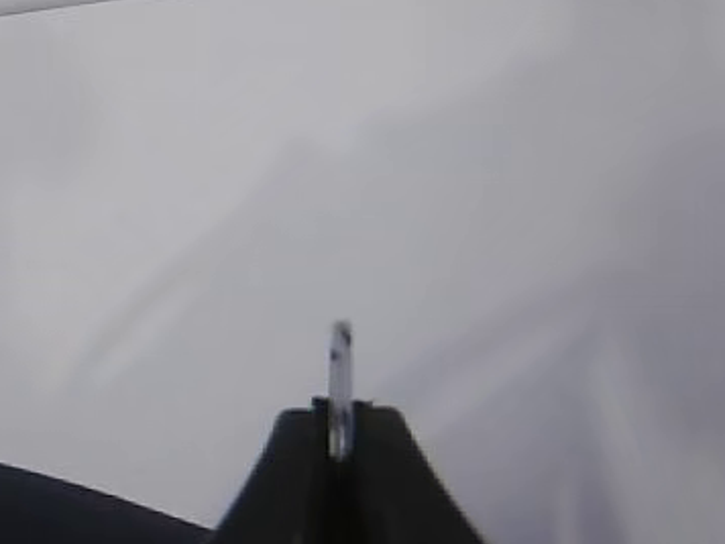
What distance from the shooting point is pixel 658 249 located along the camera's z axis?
0.325 meters

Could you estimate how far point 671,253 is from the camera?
32.3 centimetres

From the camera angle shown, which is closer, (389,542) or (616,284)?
(389,542)

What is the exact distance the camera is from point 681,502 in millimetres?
293

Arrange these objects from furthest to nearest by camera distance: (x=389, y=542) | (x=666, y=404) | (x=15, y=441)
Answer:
(x=15, y=441) → (x=666, y=404) → (x=389, y=542)

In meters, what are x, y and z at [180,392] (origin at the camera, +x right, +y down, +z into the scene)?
(-0.067, 0.044, 0.369)

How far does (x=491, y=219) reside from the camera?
351mm

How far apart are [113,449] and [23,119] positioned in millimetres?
178

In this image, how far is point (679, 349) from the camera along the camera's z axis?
1.014ft

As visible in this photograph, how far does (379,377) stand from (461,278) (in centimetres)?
4.5

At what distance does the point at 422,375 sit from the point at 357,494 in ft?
0.791

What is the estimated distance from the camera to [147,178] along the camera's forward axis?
0.419 metres

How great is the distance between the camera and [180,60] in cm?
44.1

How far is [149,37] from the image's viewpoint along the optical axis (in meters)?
0.454

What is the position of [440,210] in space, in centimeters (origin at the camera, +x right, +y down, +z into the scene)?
(2.8, -2.2, 36.0)

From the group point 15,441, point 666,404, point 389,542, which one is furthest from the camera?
point 15,441

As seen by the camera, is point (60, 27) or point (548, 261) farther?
point (60, 27)

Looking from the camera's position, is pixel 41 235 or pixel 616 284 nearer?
pixel 616 284

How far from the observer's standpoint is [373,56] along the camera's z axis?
0.401 metres

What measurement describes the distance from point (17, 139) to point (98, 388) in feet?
0.468

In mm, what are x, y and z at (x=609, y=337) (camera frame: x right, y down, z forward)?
(78, 21, 318)

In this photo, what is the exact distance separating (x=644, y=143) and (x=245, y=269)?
0.152m

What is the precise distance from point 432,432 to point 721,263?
106 millimetres
